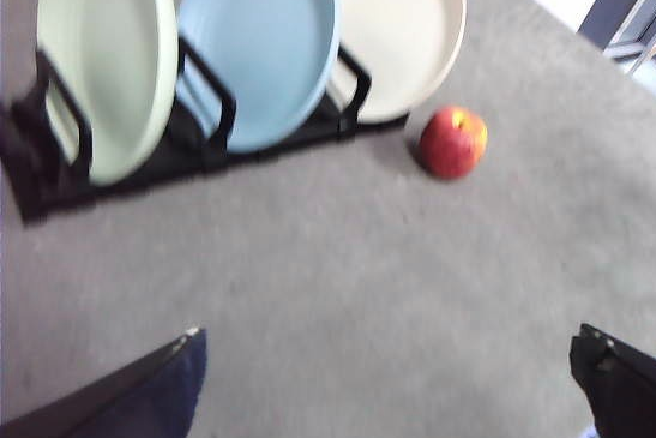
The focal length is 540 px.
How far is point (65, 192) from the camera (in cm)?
42.1
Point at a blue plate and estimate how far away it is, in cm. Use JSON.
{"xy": [259, 6], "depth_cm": 49.1}
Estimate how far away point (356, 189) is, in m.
0.547
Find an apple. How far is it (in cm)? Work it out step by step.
Location: (453, 138)
Opposite edges: (433, 173), (473, 112)
Apparent size = sqrt((473 - 433)**2 + (173 - 112)**2) = 73 px
Physical size ~ 7.9 cm
Depth = focal length * physical size / apparent size = 540 * 7.9 / 73 = 58.4 cm
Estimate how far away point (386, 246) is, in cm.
51.0
